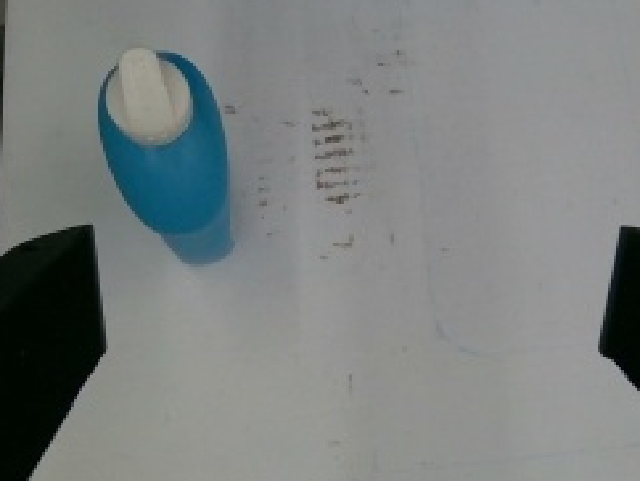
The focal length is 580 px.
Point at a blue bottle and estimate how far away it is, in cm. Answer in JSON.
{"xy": [157, 109], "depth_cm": 22.6}
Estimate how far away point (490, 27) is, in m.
0.453
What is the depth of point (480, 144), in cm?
43.5
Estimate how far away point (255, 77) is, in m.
0.431
